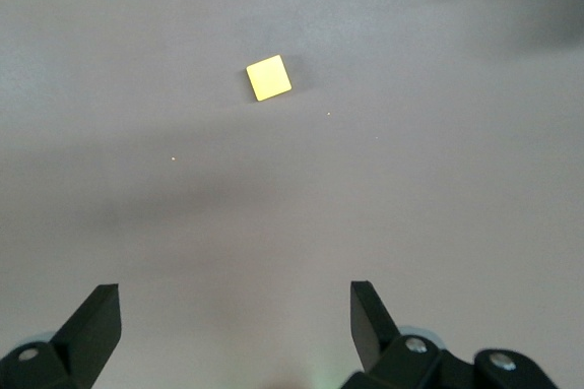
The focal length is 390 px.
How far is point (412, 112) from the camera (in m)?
0.584
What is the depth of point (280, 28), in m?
0.565
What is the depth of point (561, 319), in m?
0.645
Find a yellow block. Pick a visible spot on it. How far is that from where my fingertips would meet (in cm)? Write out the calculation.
Where the fingertips would meet: pixel (235, 289), depth ≈ 16.4 cm
Yellow block: pixel (269, 78), depth ≈ 52.7 cm
Forward = object depth - fingertip depth = 52.7 - 16.4 = 36.3 cm
Right of the fingertips ≈ 2.2 cm
Down from the fingertips ≈ -15.1 cm
Total distance = sqrt(forward^2 + right^2 + down^2) = sqrt(36.3^2 + 2.2^2 + (-15.1)^2) = 39.4 cm
